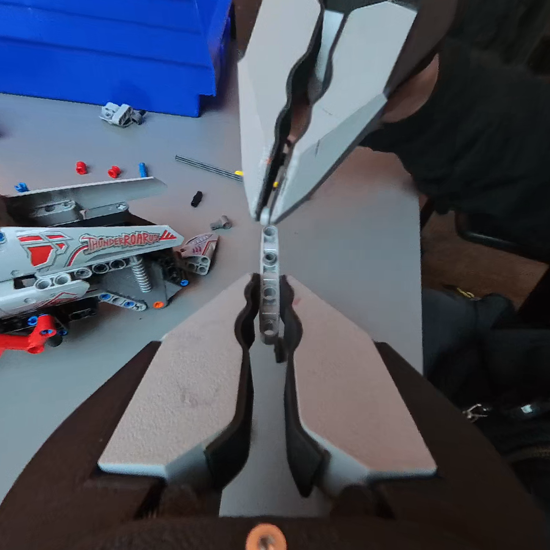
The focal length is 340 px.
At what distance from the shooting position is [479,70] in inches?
10.03

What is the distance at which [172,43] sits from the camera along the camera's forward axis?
0.315 metres

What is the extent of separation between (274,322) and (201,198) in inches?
7.55

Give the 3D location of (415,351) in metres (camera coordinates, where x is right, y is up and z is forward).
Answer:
(0.094, -0.053, 0.224)

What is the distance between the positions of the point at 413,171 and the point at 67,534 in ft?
1.056

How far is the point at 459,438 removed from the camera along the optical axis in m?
0.067

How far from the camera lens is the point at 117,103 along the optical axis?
362 millimetres

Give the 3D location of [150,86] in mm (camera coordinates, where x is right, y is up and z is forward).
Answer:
(-119, 177, 346)

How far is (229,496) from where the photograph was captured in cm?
15.8

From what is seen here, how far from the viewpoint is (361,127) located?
139mm

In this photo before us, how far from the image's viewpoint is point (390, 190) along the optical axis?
1.101 ft

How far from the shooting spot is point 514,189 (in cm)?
29.4

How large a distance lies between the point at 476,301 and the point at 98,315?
15.57 inches

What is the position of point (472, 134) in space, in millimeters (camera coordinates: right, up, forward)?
(147, 101, 267)

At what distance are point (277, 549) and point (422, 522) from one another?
2.5cm

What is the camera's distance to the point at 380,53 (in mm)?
144

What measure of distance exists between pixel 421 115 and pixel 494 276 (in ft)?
3.833
